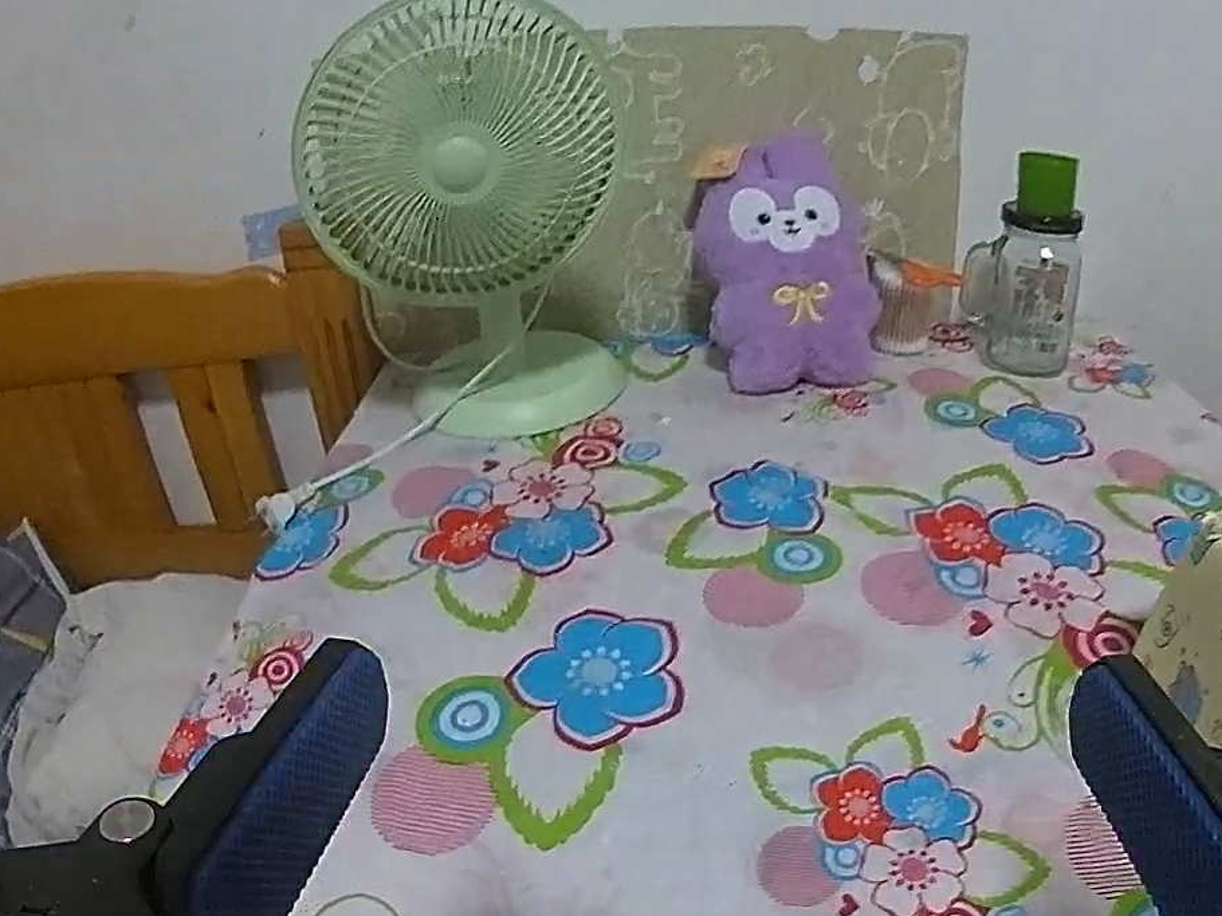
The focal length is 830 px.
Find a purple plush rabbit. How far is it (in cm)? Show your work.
Pixel: (778, 240)
Edge pixels: (719, 290), (860, 247)
Size in pixels = √((860 − 719)² + (290 − 247)²) = 147 px
Physical size ≈ 12.3 cm
Depth = focal length × physical size ÷ size in pixels = 830 × 12.3 ÷ 147 = 69.4 cm
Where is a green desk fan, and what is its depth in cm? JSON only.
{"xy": [458, 125], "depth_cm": 46.2}
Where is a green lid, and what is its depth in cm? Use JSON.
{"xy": [1046, 191], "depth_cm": 62.3}
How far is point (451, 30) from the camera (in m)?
0.445
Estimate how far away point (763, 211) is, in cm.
65.8
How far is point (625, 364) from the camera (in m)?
0.717
